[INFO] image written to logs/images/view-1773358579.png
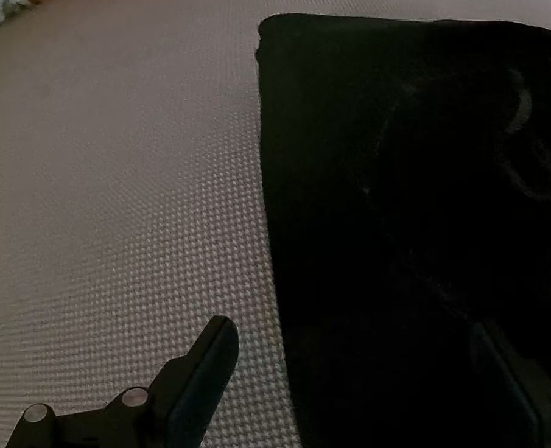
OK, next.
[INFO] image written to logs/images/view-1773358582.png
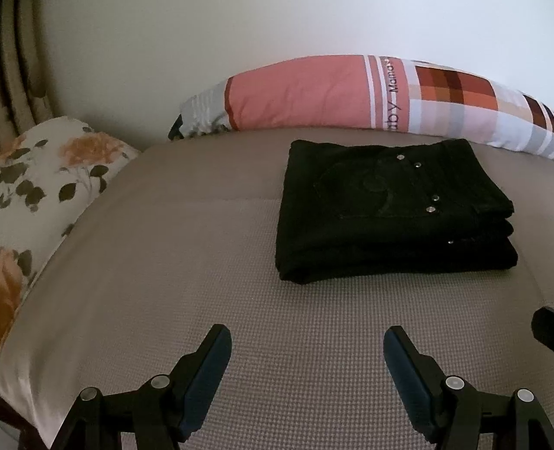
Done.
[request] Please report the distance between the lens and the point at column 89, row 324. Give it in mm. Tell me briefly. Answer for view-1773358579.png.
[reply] I'd say 150 mm.
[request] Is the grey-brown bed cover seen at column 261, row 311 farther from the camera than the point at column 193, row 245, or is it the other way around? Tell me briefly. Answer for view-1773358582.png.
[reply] It's the point at column 193, row 245.
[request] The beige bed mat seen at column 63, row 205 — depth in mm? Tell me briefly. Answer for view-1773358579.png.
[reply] Roughly 187 mm.
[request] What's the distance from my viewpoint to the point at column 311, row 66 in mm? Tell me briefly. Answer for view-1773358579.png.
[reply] It's roughly 162 mm from the lens.
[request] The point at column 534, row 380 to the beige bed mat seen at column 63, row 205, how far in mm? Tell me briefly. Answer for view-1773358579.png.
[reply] Somewhere around 221 mm.
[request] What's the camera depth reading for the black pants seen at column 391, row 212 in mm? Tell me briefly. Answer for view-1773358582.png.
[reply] It's roughly 250 mm from the lens.
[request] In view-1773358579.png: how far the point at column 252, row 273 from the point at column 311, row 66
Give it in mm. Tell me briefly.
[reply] roughly 96 mm
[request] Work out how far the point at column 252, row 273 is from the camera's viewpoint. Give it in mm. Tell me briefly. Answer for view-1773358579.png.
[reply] Roughly 153 mm.
